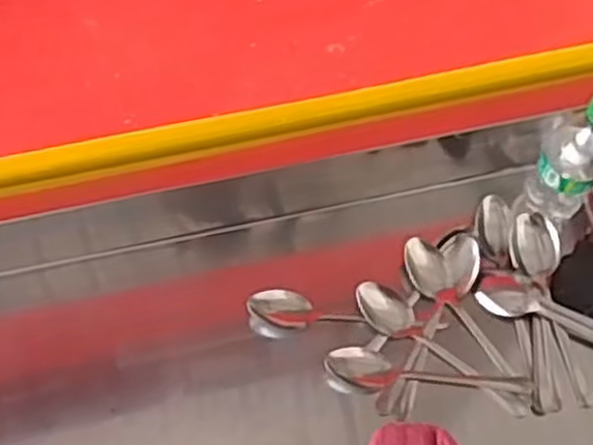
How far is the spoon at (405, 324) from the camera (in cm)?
70.4
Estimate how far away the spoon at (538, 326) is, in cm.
72.3
